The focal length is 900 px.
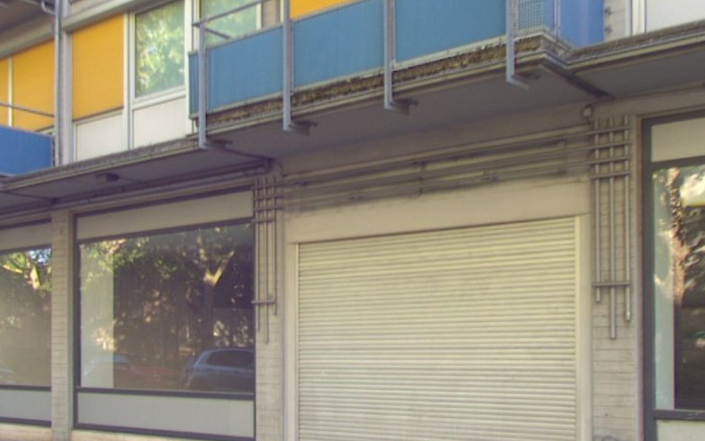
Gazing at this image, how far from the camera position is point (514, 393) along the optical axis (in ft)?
28.8

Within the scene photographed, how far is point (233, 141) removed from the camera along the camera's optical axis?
9612 millimetres

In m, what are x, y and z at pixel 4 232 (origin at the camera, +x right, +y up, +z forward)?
(-5.55, -0.16, 13.89)

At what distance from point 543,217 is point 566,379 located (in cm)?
150

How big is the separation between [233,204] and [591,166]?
14.4ft

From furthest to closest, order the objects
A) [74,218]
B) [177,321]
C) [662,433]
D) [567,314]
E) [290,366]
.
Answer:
[177,321]
[74,218]
[290,366]
[567,314]
[662,433]

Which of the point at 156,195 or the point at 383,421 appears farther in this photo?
the point at 156,195

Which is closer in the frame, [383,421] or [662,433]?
[662,433]

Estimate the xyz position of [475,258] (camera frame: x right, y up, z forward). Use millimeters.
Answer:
(1201, -386, 9189)

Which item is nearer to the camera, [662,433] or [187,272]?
[662,433]

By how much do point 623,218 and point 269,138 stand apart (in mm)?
3569

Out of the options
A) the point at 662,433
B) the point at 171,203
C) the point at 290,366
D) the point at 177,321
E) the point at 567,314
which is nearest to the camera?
the point at 662,433

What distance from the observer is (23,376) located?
16313mm

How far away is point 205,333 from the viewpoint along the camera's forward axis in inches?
810

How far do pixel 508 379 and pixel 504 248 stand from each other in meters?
1.23

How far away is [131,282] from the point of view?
18.9 metres

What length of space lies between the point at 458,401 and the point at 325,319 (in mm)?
1848

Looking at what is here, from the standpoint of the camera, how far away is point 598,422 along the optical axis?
8.23 meters

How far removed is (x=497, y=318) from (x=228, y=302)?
13.2m

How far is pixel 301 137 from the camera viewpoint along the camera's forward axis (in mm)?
9593

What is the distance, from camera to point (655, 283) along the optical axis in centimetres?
818

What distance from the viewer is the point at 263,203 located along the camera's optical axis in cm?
1066

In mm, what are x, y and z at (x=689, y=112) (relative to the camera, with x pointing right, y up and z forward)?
(2833, 855, 8255)
